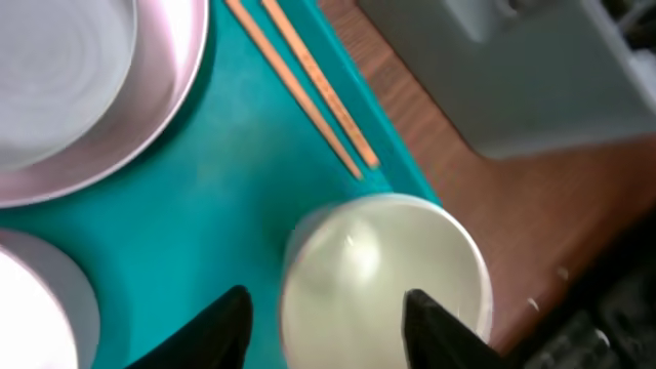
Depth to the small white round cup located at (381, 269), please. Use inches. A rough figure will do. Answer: 5 inches
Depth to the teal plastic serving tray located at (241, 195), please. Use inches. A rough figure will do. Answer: 7 inches
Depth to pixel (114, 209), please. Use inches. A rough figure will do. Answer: 7 inches
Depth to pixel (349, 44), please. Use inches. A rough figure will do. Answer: 8 inches
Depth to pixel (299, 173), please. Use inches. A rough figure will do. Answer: 7 inches
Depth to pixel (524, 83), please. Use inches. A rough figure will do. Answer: 6 inches
